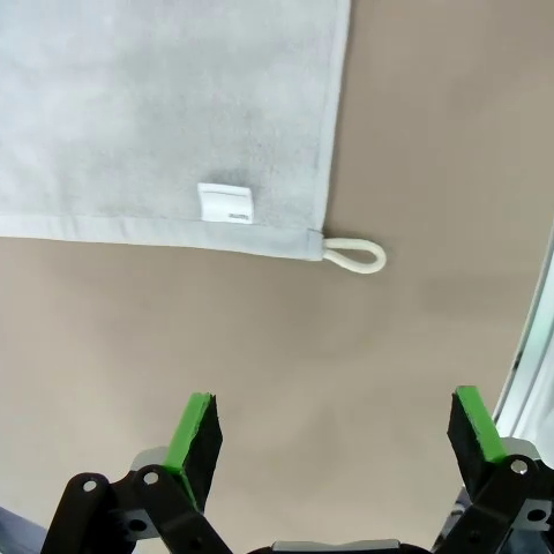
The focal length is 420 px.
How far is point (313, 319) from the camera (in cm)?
26.0
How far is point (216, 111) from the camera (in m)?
0.215
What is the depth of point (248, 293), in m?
0.255
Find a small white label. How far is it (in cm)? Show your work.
Location: (226, 202)
Endpoints: (225, 185), (225, 222)
Span in pixels = 222 - 185 = 37 px
Real span ≈ 2.2 cm
Depth = focal length * real span / span in pixels = 420 * 2.2 / 37 = 25.0 cm
